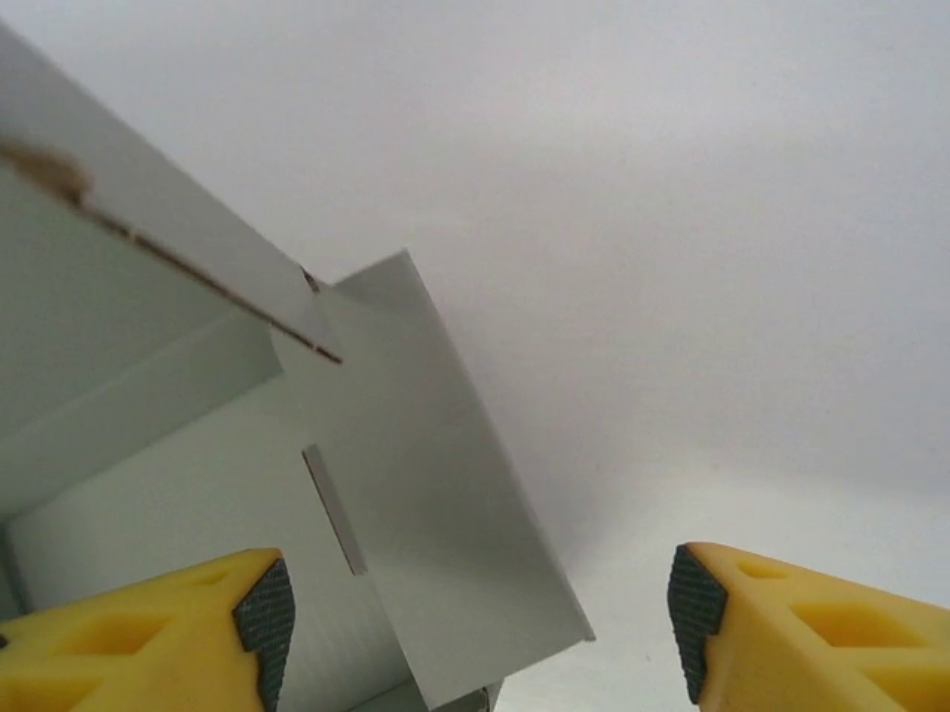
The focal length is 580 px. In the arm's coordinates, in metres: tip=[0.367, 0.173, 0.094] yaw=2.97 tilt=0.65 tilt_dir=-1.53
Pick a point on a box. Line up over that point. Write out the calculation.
Box: at (210, 401)
Where the gripper would land: (504, 549)
Error right in the picture ≈ -0.092 m
Error up in the picture ≈ 0.036 m
Picture right, in the arm's axes = (cos(yaw), sin(yaw)) = (cos(2.97), sin(2.97)) = (-0.985, 0.171)
Picture up, in the arm's axes = (-sin(yaw), cos(yaw)) = (-0.171, -0.985)
Move = error right × picture right + error up × picture up = -0.092 × (-0.985, 0.171) + 0.036 × (-0.171, -0.985) = (0.084, -0.051) m
New position = tip + move = (0.367, 0.173) + (0.084, -0.051) = (0.451, 0.122) m
Length of the move = √(0.084² + (-0.051)²) = 0.098 m
Lined up to begin with (within 0.02 m)? 0.098 ≥ 0.02, so no
